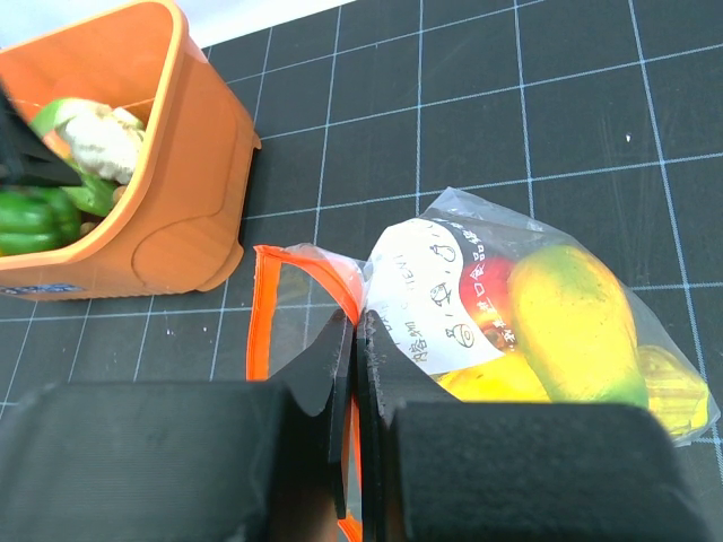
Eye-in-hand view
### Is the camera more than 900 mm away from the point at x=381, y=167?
No

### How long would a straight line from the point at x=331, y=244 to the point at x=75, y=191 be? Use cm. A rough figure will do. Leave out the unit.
27

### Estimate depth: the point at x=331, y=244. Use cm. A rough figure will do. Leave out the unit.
45

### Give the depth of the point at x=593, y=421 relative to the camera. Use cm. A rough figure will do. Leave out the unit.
3

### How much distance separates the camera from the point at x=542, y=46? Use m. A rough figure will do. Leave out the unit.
0.44

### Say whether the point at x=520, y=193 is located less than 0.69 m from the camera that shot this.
Yes

